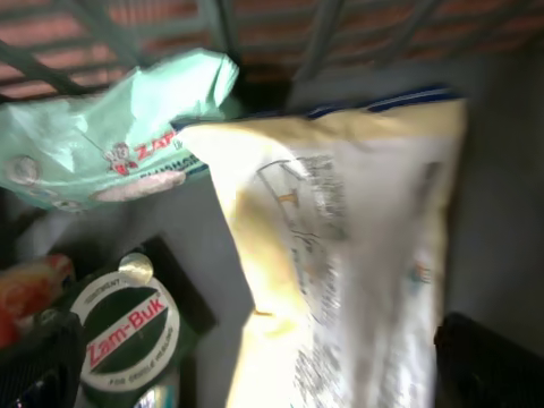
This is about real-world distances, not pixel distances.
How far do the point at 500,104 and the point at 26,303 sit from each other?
0.884ft

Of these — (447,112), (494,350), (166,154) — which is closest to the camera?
(494,350)

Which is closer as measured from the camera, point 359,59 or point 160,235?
point 359,59

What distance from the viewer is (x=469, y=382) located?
78 mm

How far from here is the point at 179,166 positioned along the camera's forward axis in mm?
168

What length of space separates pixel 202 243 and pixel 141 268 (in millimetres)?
37

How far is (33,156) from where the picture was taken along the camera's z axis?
15.3 centimetres

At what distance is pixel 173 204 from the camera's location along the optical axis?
213 mm

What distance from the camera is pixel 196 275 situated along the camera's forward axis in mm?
217

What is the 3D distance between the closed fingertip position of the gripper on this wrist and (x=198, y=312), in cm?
13.4

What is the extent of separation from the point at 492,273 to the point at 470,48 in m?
0.13

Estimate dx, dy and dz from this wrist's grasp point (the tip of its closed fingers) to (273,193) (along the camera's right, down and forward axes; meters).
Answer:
(0.006, -0.039, 0.079)

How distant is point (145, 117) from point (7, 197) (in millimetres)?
115

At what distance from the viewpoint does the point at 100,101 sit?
0.15 m

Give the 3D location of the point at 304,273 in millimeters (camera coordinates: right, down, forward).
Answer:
(15, 34, 181)

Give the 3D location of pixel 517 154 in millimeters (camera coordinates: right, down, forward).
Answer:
(137, -28, 211)

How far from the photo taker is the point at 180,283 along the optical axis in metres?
0.22

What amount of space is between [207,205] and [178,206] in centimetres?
1.7

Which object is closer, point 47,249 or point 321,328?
point 321,328

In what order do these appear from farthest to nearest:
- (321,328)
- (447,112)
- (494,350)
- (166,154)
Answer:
(447,112) → (321,328) → (166,154) → (494,350)

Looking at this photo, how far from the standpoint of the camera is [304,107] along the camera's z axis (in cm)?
20.7

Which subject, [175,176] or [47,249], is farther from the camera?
[47,249]

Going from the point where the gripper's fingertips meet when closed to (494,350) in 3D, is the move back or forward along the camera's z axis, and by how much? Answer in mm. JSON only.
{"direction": "back", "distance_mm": 22}

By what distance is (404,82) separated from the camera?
204 mm

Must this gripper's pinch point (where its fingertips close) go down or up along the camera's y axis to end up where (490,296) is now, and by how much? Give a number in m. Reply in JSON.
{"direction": "down", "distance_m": 0.020}

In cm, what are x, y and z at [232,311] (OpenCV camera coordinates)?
(-2.4, 6.4, 21.9)

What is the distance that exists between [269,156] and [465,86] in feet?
0.40
